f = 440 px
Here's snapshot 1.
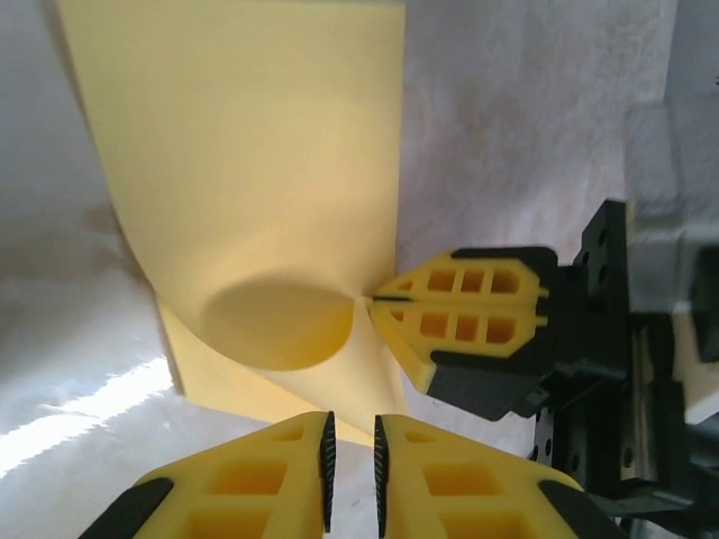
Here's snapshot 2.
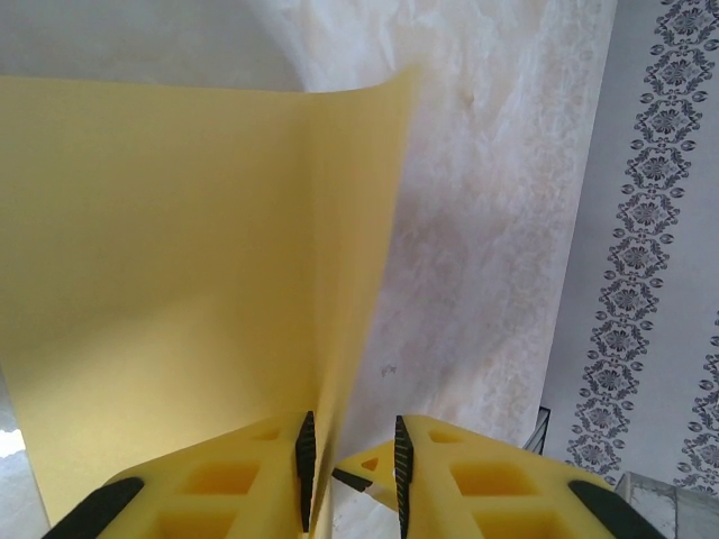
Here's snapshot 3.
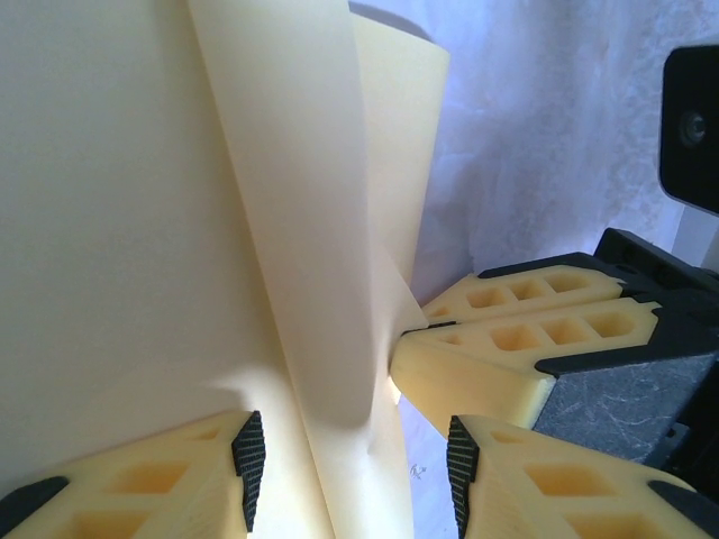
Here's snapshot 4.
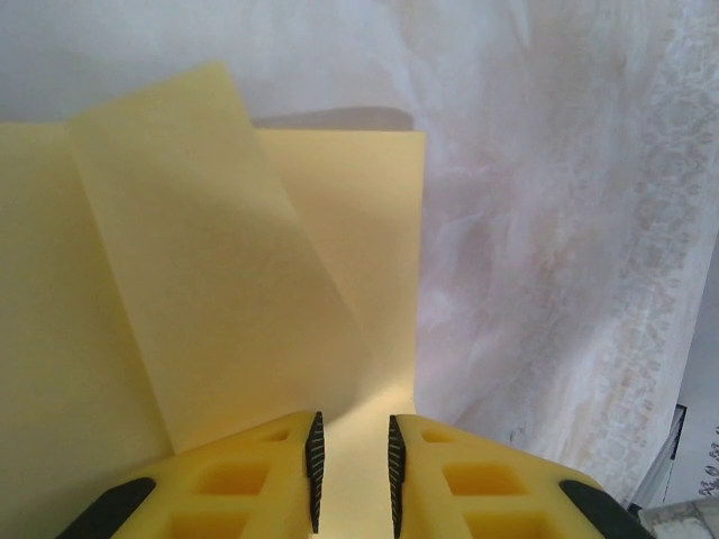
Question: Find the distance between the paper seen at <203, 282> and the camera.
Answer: About 2.7 inches

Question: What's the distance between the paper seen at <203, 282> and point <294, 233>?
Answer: About 0.7 inches

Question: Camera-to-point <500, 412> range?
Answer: About 6.4 inches

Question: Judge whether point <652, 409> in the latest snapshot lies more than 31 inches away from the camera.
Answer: No

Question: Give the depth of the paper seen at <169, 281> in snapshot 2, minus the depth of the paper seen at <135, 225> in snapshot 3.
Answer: 1.9 inches

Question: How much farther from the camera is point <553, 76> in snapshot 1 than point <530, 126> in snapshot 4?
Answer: 5.5 inches

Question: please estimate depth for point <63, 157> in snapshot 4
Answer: About 2.1 inches

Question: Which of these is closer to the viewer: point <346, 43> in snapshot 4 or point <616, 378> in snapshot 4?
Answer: Point <346, 43> in snapshot 4

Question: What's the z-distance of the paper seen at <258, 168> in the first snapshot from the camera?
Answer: About 5.3 inches

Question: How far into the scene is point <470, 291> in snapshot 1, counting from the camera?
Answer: About 6.7 inches

